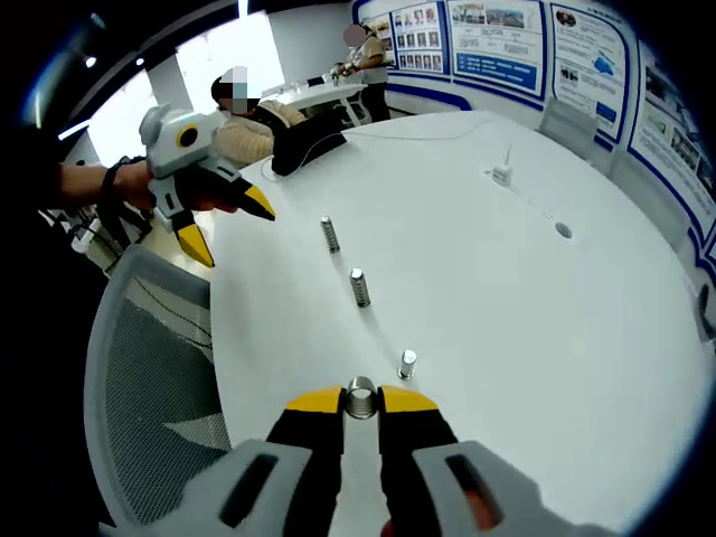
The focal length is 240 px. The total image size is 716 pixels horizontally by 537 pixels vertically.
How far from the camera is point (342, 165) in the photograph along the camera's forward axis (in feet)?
1.70

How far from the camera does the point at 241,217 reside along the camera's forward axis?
1.476 feet

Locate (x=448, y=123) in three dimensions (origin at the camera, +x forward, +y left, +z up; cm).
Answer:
(65.8, -29.9, 53.7)

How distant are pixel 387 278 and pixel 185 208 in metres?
0.25

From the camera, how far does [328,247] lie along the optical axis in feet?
1.15

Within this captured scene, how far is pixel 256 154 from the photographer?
0.79 m

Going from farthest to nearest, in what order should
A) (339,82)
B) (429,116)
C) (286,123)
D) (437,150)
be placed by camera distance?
(339,82)
(286,123)
(429,116)
(437,150)

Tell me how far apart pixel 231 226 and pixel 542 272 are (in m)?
0.57

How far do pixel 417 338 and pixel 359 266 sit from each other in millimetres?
126

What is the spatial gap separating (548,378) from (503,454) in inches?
3.92

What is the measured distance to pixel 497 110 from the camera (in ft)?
5.39

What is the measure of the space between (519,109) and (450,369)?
2450 millimetres

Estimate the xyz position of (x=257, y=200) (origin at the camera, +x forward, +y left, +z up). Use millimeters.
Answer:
(233, 116, 84)

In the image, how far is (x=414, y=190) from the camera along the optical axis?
411mm

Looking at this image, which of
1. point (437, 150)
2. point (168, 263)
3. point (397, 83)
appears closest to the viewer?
point (168, 263)

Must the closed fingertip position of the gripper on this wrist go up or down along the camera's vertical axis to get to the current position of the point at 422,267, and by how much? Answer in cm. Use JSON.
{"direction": "up", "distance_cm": 7.4}

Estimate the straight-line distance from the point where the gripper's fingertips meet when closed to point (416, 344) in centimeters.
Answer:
12.9

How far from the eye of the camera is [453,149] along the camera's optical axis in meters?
0.52

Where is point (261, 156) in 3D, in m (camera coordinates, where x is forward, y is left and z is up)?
(0.796, 0.408, 0.487)

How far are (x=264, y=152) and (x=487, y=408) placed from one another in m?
1.02

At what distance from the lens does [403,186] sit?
425 millimetres

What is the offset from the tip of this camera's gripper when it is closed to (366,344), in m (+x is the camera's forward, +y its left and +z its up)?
(0.126, 0.000, -0.012)

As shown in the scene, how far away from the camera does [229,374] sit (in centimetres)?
24.3

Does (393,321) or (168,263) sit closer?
(393,321)

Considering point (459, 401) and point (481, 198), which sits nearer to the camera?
point (459, 401)

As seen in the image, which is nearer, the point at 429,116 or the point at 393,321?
the point at 393,321

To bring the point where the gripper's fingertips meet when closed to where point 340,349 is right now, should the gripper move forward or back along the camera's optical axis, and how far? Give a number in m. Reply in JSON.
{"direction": "forward", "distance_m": 0.125}
